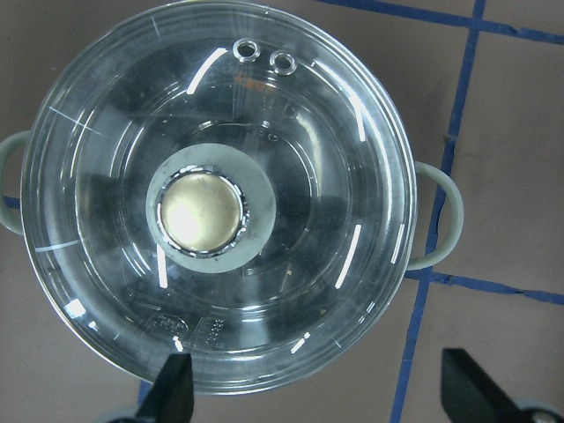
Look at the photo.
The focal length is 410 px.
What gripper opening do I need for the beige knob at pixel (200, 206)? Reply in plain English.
Roughly 38 millimeters.
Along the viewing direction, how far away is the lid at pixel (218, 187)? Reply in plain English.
The lid at pixel (218, 187) sits about 191 millimeters away.
